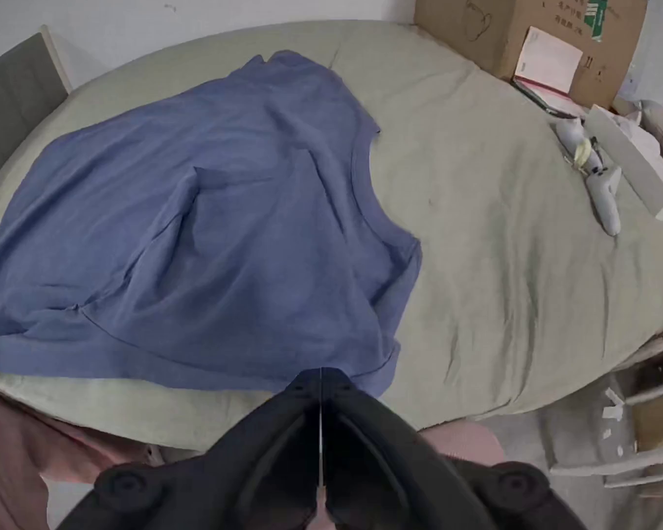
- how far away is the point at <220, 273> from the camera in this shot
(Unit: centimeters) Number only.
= 20
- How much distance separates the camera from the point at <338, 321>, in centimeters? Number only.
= 18
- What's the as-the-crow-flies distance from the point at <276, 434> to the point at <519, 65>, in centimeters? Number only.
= 80
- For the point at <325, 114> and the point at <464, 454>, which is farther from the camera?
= point at <325, 114>
